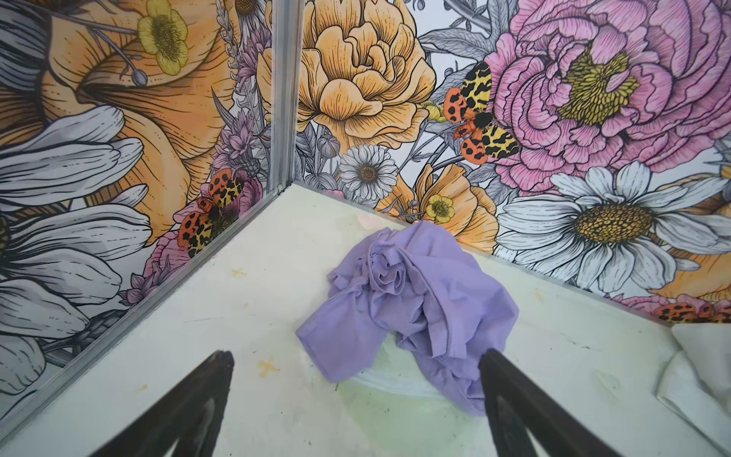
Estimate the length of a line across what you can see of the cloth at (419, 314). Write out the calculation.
Real size ≈ 23.5 cm
Opposite edges: (331, 285), (504, 343)
Apparent size = √((504 − 331)² + (343 − 285)²) = 182 px
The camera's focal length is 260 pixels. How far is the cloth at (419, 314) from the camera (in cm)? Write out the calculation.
Distance = focal length × real size ÷ apparent size = 260 × 23.5 ÷ 182 = 33.6 cm
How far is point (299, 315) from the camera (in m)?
0.340
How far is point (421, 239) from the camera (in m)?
0.406
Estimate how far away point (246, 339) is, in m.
0.302
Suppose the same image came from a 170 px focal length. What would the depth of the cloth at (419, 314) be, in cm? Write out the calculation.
Distance = focal length × real size ÷ apparent size = 170 × 23.5 ÷ 182 = 22.0 cm
